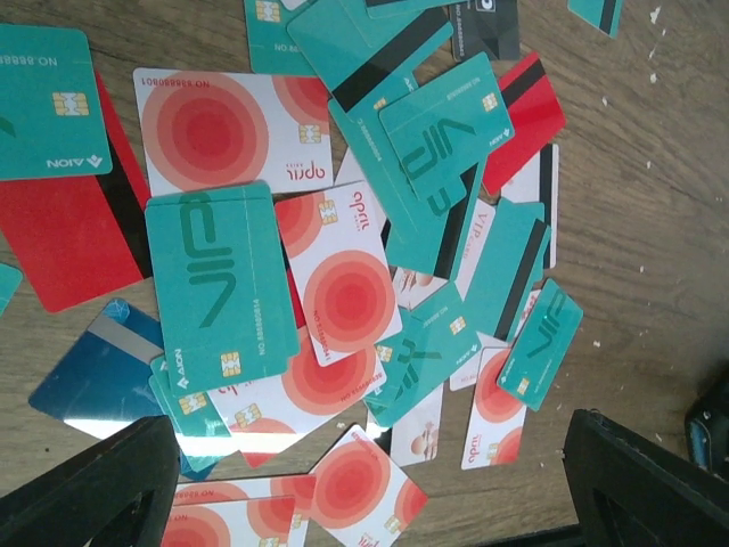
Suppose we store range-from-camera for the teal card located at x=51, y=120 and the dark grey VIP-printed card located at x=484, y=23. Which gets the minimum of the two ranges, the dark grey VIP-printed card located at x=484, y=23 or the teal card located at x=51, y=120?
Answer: the teal card
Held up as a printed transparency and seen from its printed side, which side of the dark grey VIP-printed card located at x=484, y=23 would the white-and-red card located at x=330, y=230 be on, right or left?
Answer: left
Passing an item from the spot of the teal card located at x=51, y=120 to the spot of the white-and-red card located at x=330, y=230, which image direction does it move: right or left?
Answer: right
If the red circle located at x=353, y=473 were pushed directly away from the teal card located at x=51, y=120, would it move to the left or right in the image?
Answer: right
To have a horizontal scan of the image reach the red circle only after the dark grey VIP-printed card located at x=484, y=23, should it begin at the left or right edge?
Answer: right
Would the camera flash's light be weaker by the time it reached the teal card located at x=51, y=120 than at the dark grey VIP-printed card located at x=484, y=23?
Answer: no
